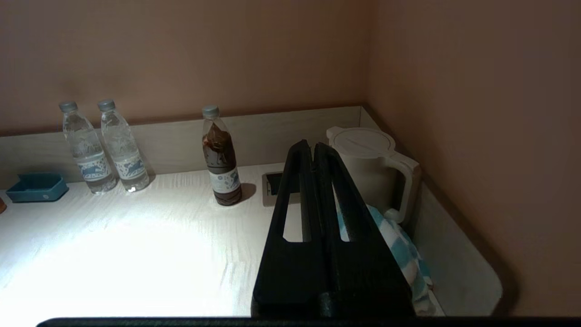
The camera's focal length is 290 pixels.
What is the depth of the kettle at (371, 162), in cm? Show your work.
Actual size ≈ 20.2 cm
Edges: (334, 126), (413, 204)
Size in the image = √((413 - 334)² + (204 - 126)²) = 111 px
Distance from the camera = focal length · actual size / size in the image = 290 · 20.2 / 111 = 52.8 cm
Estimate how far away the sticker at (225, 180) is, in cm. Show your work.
Actual size ≈ 6.2 cm
Edges: (211, 183), (238, 179)
Size in the image = √((238 - 211)² + (183 - 179)²) = 27 px
Distance from the camera = focal length · actual size / size in the image = 290 · 6.2 / 27 = 66.6 cm
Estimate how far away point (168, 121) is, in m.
0.75
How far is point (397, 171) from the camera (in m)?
0.52
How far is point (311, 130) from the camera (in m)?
0.78
